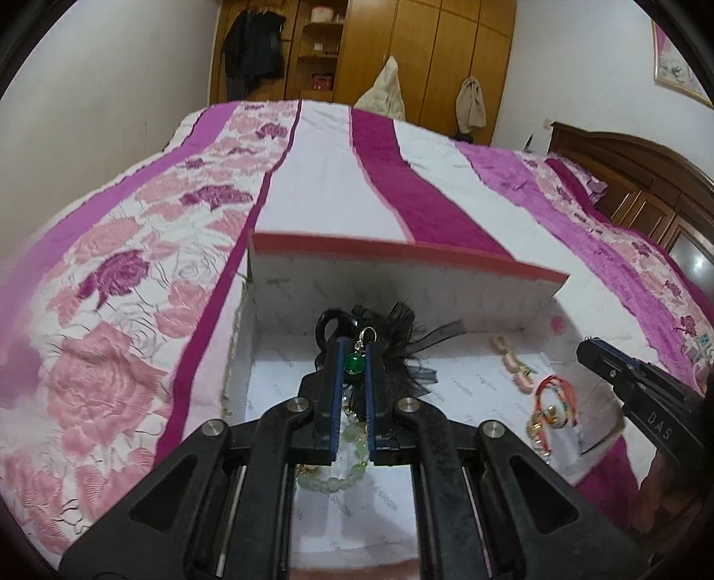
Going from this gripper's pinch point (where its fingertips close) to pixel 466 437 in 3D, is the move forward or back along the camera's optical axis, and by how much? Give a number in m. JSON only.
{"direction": "back", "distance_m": 0.063}

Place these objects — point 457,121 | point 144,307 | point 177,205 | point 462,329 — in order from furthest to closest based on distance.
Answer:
point 457,121
point 177,205
point 462,329
point 144,307

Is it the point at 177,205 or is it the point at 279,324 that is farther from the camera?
the point at 177,205

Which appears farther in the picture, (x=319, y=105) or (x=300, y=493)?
(x=319, y=105)

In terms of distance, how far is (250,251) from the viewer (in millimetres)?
152

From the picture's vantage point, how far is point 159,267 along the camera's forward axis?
0.712 feet

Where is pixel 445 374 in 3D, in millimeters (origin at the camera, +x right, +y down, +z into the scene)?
(72, 70, 195)

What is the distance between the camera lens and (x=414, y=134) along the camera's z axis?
3.157 ft

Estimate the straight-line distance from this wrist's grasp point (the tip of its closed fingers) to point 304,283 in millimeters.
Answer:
64

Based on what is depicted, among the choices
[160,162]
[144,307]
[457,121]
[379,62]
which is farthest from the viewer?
[457,121]

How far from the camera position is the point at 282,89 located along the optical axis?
222.9 centimetres

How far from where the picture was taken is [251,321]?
174 millimetres

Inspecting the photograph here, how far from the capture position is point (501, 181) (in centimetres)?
88.1

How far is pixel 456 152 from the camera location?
0.947 meters

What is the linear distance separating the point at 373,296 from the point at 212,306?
0.129m

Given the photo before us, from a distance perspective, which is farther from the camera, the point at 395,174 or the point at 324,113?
the point at 324,113

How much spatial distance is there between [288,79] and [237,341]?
9.774ft

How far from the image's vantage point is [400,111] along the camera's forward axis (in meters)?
2.022

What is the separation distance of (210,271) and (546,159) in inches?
70.34

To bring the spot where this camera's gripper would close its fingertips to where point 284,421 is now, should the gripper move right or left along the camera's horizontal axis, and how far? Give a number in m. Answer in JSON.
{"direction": "left", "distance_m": 0.019}

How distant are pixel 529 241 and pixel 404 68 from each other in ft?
7.339

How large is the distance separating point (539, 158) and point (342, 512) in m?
1.725

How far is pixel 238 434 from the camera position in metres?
0.069

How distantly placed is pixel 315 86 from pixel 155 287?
2.648 meters

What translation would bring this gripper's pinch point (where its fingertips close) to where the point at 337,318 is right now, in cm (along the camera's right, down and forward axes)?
(-0.9, -1.3, 4.3)

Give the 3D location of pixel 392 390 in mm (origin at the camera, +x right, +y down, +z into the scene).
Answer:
(14, 37, 89)

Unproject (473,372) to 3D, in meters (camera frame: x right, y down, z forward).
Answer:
(0.099, 0.072, 0.200)
